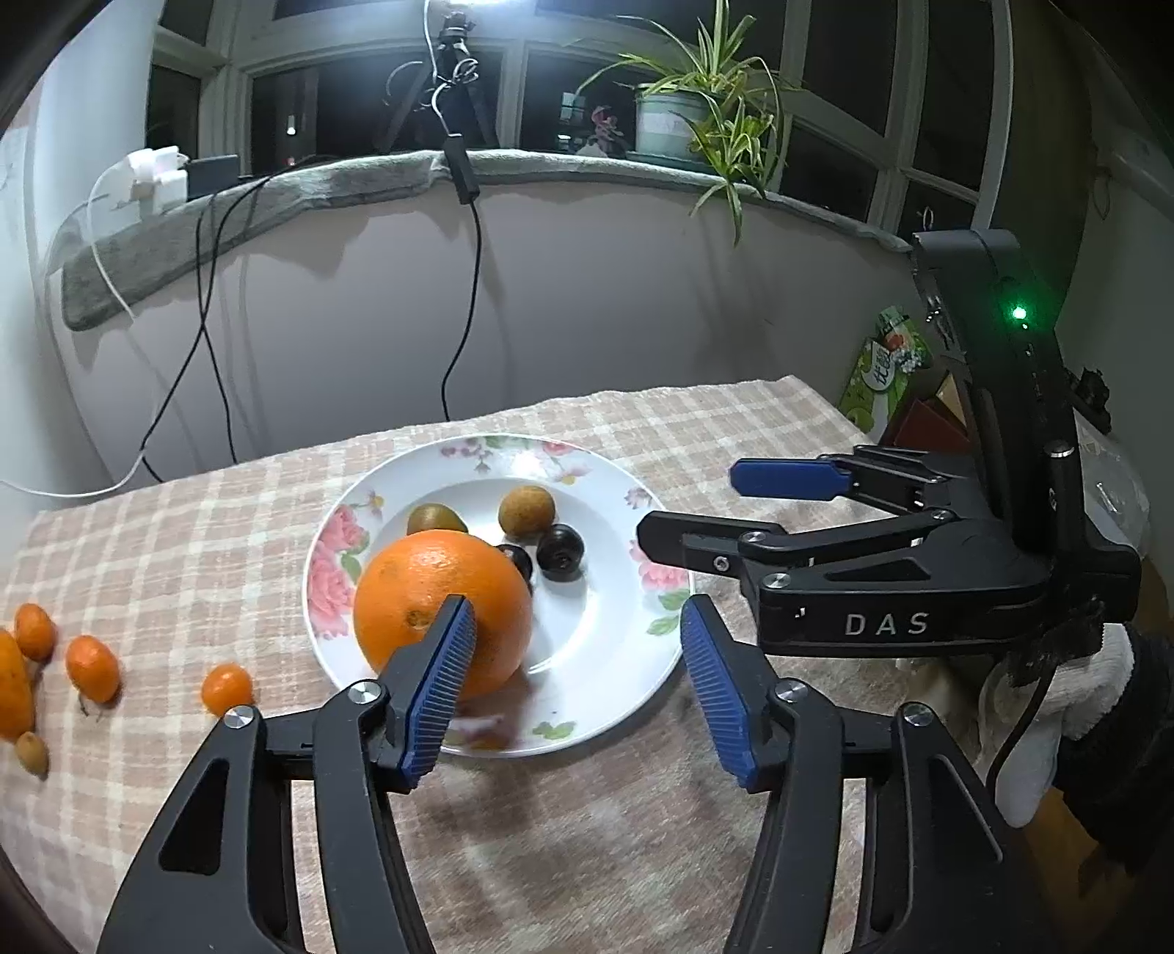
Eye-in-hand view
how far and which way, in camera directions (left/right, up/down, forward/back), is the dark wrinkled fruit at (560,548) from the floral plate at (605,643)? 2.1 cm left; 4.0 cm up; 2.3 cm forward
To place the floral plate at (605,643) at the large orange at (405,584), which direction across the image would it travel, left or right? left
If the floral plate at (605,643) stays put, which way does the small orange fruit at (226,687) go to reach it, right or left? right
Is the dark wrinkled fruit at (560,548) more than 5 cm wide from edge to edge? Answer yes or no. no
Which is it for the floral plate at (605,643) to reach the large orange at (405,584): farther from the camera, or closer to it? closer
